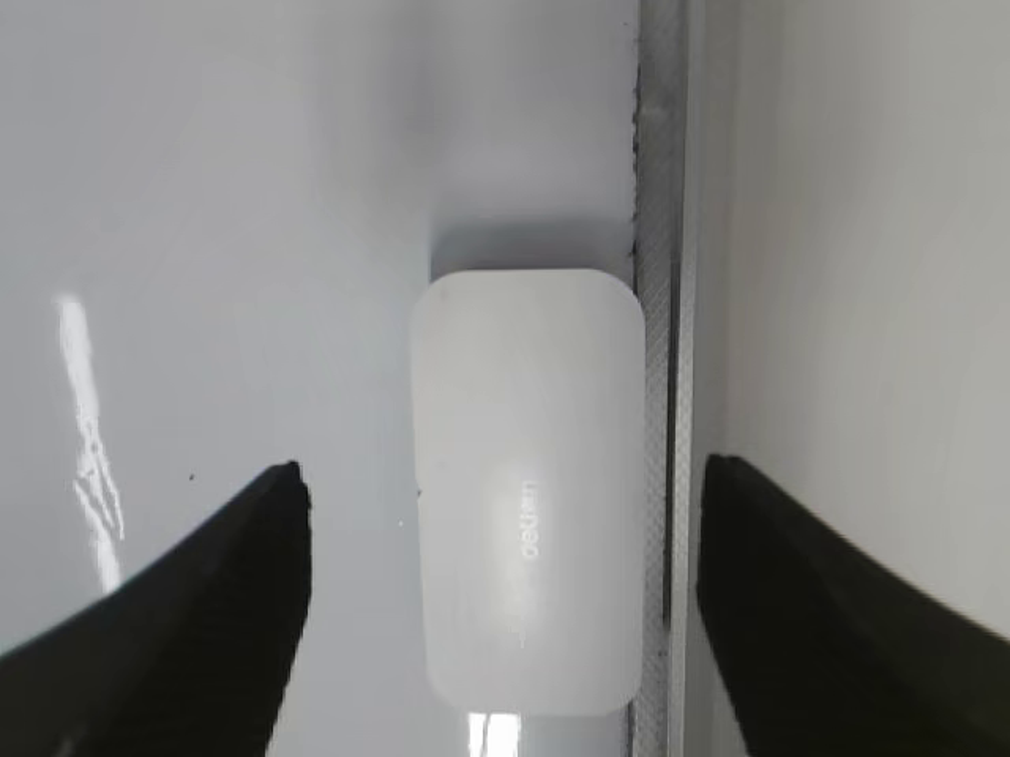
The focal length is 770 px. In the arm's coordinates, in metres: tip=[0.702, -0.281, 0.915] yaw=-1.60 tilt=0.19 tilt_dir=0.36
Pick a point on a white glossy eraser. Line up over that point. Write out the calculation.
White glossy eraser: at (527, 369)
Spot straight below the gripper: (520, 343)
Offset right in the picture: about 0.002 m
Offset up in the picture: about -0.008 m
Picture right, in the arm's axes = (cos(yaw), sin(yaw)) = (cos(-1.60), sin(-1.60)) = (-0.029, -1.000)
Picture up, in the arm's axes = (-sin(yaw), cos(yaw)) = (1.000, -0.029)
Move = offset right * picture right + offset up * picture up = 0.002 * (-0.029, -1.000) + (-0.008) * (1.000, -0.029) = (-0.008, -0.002) m
Goal = tip + move = (0.702, -0.281) + (-0.008, -0.002) = (0.694, -0.283) m
Length of the move = sqrt((-0.008)^2 + (-0.002)^2) = 0.008 m
Lined up already (within 0.02 m)? 0.008 < 0.02, so yes
